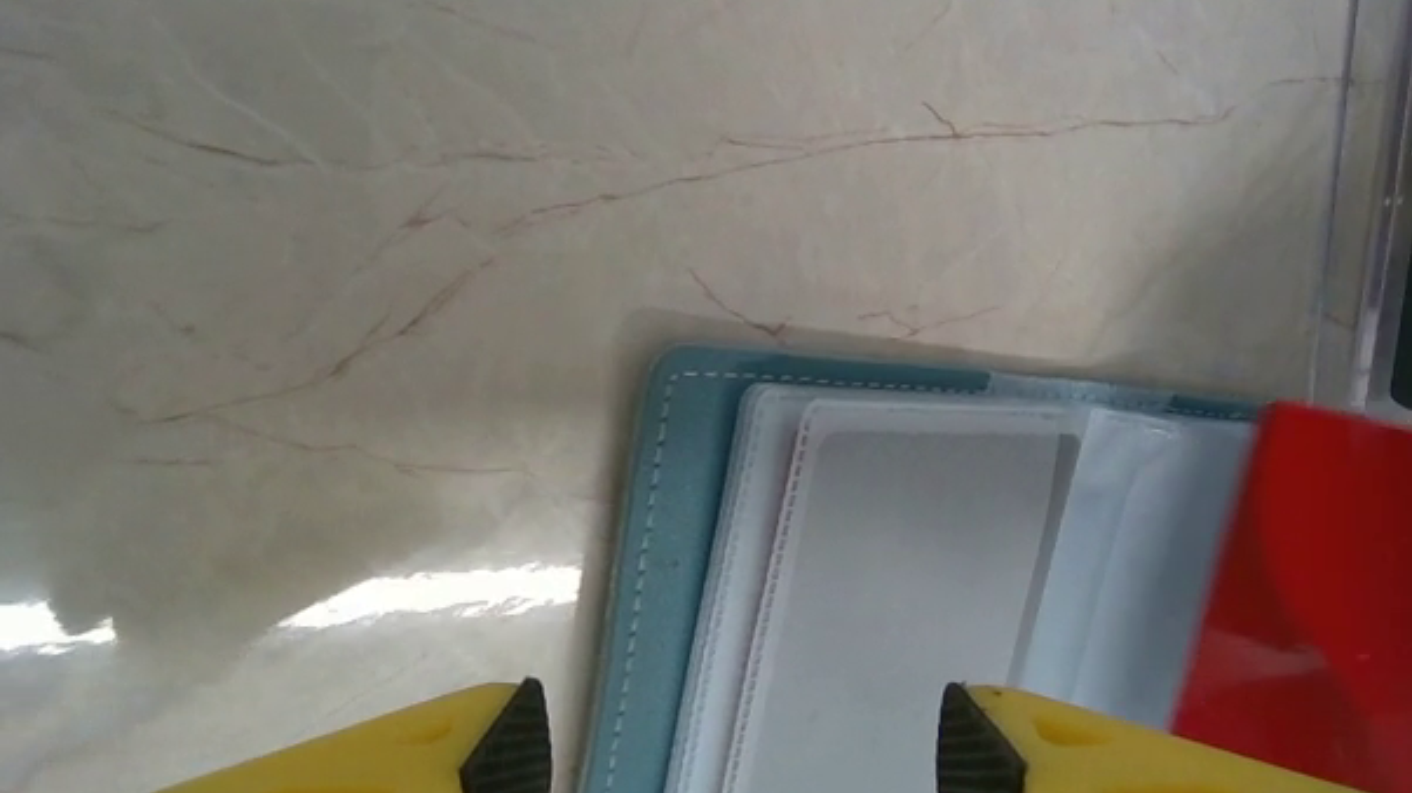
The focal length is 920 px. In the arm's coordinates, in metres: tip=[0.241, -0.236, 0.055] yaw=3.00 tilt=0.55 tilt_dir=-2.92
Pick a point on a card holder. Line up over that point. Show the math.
Card holder: at (646, 594)
Spot straight below the gripper: (612, 593)
Error right in the image ~ 0.004 m
Error up in the image ~ -0.001 m
Image right, in the arm's axes = (cos(yaw), sin(yaw)) = (cos(3.00), sin(3.00)) = (-0.990, 0.141)
Image up, in the arm's axes = (-sin(yaw), cos(yaw)) = (-0.141, -0.990)
Move = error right * image right + error up * image up = 0.004 * (-0.990, 0.141) + (-0.001) * (-0.141, -0.990) = (-0.004, 0.002) m
New position = tip + move = (0.241, -0.236) + (-0.004, 0.002) = (0.237, -0.234) m
Distance to move = sqrt((-0.004)**2 + 0.002**2) = 0.004 m
Already lined up (within 0.02 m)? 0.004 < 0.02, so yes
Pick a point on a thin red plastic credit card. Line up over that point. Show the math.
Thin red plastic credit card: at (1349, 594)
Spot straight below the gripper: (612, 593)
Error right in the image ~ 0.102 m
Error up in the image ~ -0.010 m
Image right, in the arm's axes = (cos(yaw), sin(yaw)) = (cos(3.00), sin(3.00)) = (-0.990, 0.141)
Image up, in the arm's axes = (-sin(yaw), cos(yaw)) = (-0.141, -0.990)
Move = error right * image right + error up * image up = 0.102 * (-0.990, 0.141) + (-0.010) * (-0.141, -0.990) = (-0.100, 0.024) m
New position = tip + move = (0.241, -0.236) + (-0.100, 0.024) = (0.141, -0.212) m
Distance to move = sqrt((-0.100)**2 + 0.024**2) = 0.103 m
Already lined up (within 0.02 m)? 0.103 >= 0.02, so no
